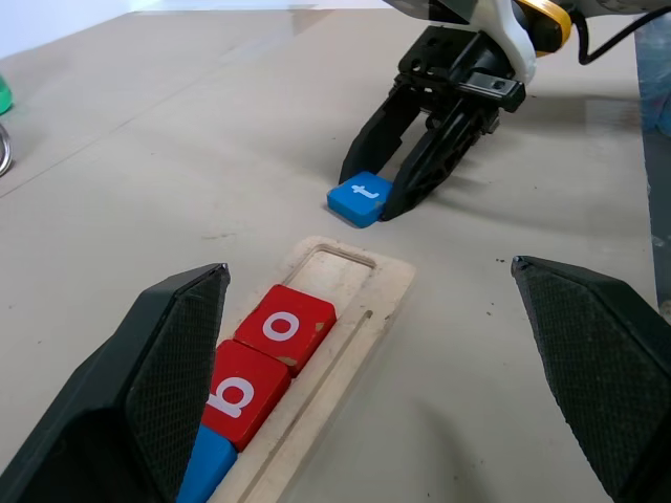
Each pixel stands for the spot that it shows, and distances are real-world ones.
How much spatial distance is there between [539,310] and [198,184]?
0.750ft

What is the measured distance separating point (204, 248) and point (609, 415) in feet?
0.633

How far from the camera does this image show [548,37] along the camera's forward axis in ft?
0.748

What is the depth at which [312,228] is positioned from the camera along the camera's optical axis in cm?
22.4

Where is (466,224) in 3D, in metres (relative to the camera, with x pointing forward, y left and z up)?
(0.213, -0.067, 0.014)

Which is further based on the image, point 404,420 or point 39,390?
point 39,390

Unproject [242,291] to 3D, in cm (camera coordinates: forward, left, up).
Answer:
(19.6, 4.4, -1.9)

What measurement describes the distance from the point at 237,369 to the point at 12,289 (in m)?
0.147

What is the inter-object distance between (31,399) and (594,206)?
0.273 m

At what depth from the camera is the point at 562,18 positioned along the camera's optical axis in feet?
0.722

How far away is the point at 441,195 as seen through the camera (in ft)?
0.766

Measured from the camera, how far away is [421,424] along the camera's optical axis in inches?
5.49

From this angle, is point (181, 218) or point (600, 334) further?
point (181, 218)

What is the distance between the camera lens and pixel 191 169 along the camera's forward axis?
284 mm

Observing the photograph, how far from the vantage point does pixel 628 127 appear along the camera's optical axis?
27.0 centimetres

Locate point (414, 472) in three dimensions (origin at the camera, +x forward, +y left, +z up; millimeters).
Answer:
(129, -25, -69)

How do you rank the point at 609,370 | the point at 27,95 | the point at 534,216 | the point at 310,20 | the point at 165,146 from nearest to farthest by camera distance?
the point at 609,370, the point at 534,216, the point at 165,146, the point at 27,95, the point at 310,20

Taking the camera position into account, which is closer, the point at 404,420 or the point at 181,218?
the point at 404,420

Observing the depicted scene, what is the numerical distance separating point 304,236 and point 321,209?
0.96 inches

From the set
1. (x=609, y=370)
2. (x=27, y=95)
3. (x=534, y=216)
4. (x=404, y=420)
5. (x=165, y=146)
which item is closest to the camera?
(x=609, y=370)

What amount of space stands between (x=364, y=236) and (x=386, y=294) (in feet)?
0.148

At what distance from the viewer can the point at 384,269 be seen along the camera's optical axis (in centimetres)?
19.2

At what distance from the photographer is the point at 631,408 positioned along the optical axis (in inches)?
2.49
